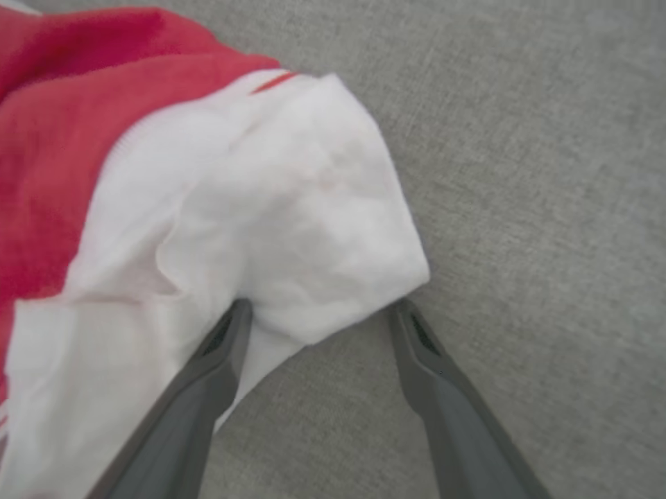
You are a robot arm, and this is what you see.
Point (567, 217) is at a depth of 3.7 inches.
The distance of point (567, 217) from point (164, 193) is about 4.1 inches.
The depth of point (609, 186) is 3.7 inches.
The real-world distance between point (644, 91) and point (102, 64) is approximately 6.1 inches.
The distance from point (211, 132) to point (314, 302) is 1.9 inches.
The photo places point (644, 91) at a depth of 3.8 inches.
